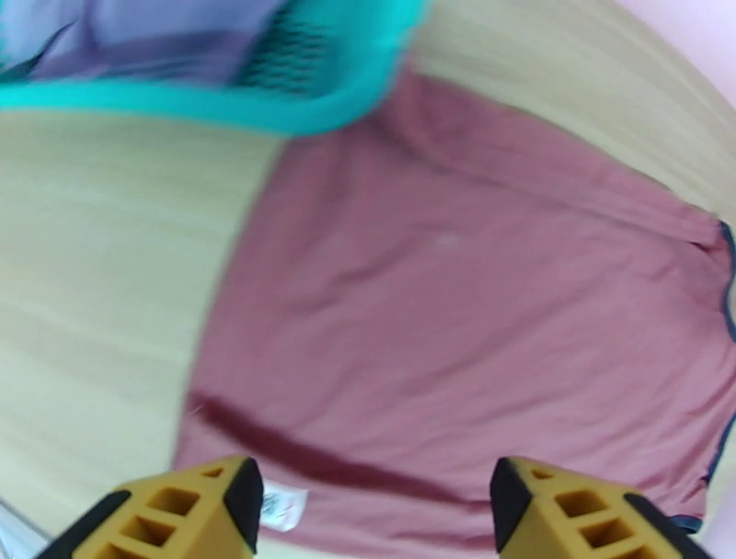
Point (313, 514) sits 25.0cm from the camera.
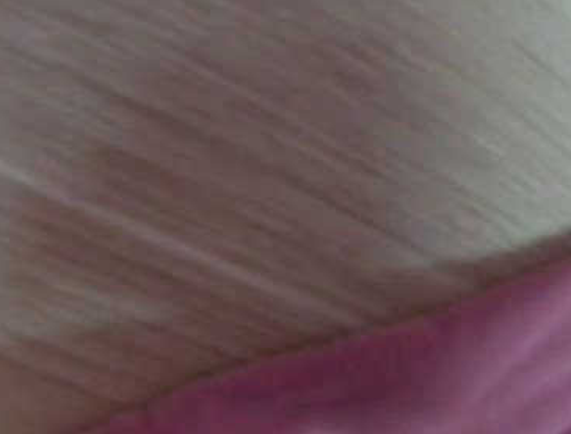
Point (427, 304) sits 10.9cm from the camera.
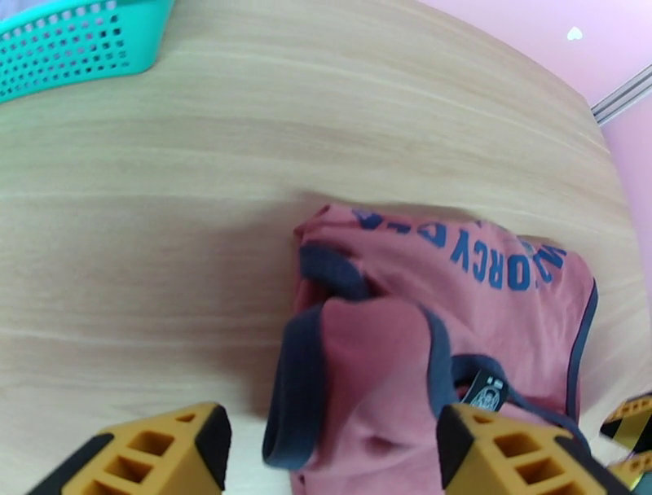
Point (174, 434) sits 6.8cm from the camera.
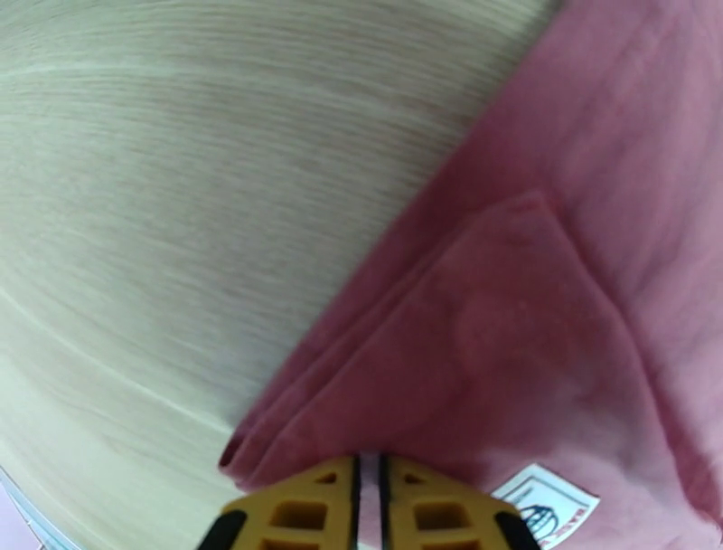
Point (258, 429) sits 9.0cm from the camera.
